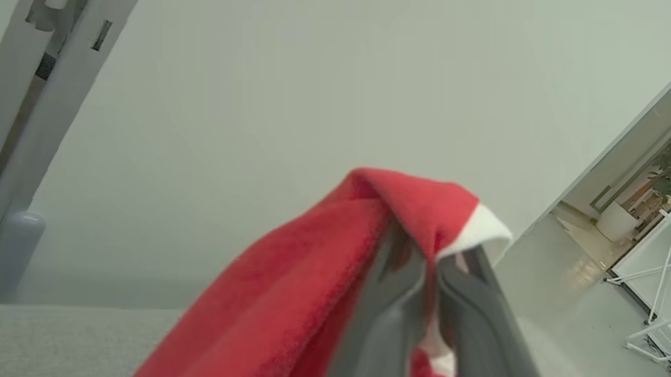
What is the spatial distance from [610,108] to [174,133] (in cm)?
84.0

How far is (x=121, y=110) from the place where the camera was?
1.824 feet

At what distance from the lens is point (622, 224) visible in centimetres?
383.8

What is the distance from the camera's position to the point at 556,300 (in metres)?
2.73

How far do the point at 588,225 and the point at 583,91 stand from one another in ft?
12.89

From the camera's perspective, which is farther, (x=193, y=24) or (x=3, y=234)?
(x=3, y=234)

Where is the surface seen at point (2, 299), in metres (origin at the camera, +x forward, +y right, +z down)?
(0.651, -0.422, 0.142)

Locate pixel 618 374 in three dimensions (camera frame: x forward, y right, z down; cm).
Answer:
(237.8, 160.8, 107.7)

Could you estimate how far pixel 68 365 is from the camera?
1.142 ft

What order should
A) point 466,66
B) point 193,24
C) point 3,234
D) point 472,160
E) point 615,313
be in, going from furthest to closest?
point 615,313 > point 472,160 > point 466,66 > point 3,234 > point 193,24

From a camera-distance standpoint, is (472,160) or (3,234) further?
(472,160)

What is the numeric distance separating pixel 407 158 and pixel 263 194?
0.24 m

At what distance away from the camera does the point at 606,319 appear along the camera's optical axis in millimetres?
2921

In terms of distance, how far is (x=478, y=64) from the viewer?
682mm

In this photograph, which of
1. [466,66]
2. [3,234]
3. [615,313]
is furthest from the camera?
[615,313]

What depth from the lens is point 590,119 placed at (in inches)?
34.89

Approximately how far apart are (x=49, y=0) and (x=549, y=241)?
376.9 cm

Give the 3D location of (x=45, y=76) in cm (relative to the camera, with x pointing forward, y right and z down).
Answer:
(50.7, -29.2, -11.4)

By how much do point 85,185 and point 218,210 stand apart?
17.0cm

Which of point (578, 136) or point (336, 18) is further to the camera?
point (578, 136)

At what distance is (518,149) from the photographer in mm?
866

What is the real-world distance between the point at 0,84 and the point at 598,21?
825mm

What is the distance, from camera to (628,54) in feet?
2.60
